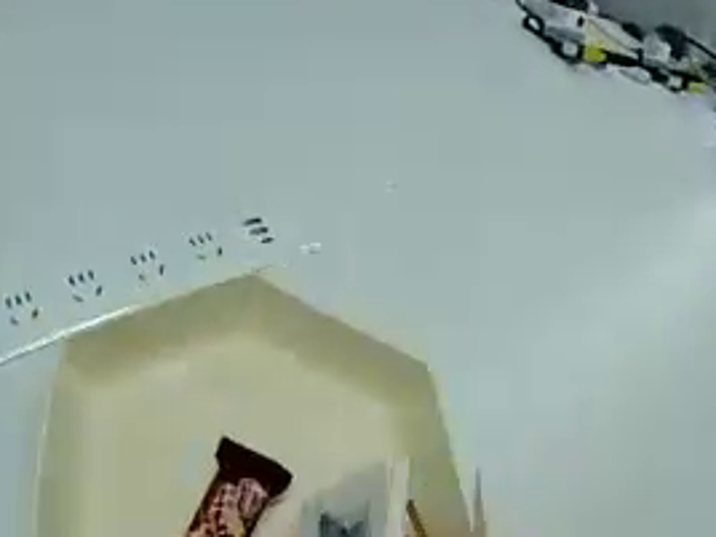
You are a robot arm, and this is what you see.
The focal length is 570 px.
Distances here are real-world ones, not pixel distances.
The distance of pixel 516,228 from pixel 249,311 is about 10.8 in.
In the comparison between pixel 225,281 and pixel 516,228, the closer to the camera is pixel 225,281.
Measured point to point, pixel 271,164 and pixel 706,102 are 55.2 in apart.
Looking through the camera, pixel 271,164 is about 17.4 in away.
